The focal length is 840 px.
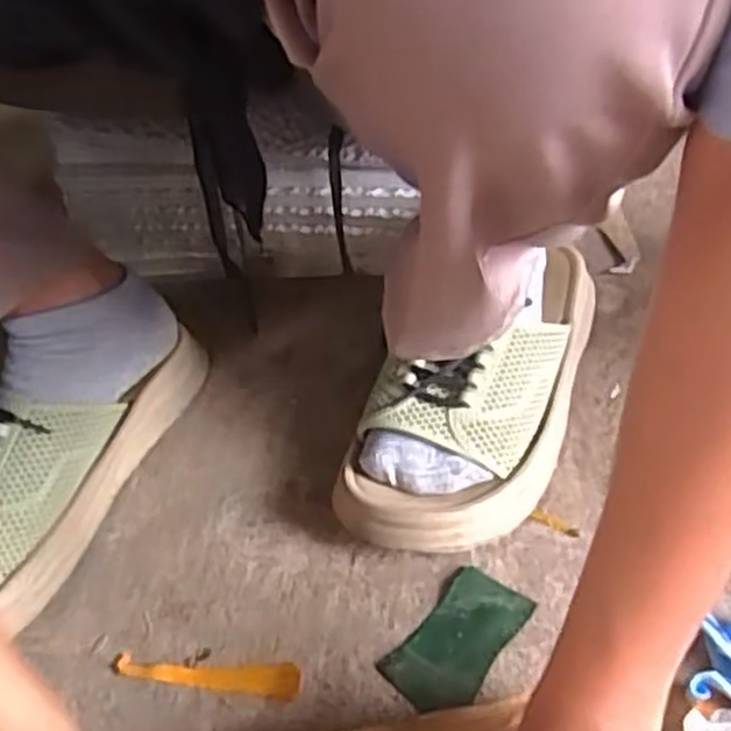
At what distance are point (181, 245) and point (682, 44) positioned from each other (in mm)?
454

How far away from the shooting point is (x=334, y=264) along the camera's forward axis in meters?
0.607

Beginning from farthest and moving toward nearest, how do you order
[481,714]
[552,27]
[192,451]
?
[192,451] > [481,714] > [552,27]

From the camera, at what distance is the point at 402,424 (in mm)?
447

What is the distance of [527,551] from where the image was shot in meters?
0.444

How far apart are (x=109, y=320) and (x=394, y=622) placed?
8.81 inches

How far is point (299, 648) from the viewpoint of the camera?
426 mm

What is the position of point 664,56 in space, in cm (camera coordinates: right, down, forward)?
(6.6, -6.8, 18.5)

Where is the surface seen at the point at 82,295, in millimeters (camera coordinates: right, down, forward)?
(-152, -38, 454)

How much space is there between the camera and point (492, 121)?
19.0 centimetres

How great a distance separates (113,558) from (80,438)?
0.227ft

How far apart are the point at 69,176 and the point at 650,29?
0.496m

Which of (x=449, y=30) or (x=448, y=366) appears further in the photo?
(x=448, y=366)

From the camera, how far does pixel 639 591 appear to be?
27.3 cm

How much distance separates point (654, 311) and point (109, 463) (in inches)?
13.16

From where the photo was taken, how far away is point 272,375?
54.7 centimetres

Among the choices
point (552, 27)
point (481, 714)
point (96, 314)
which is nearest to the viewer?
point (552, 27)

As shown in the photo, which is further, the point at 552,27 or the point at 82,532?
the point at 82,532

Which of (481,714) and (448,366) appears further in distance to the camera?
(448,366)

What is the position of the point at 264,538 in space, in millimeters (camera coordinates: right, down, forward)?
(-56, 96, 465)

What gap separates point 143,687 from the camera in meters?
0.419

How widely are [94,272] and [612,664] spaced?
1.084 feet

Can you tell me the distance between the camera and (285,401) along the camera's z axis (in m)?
0.532
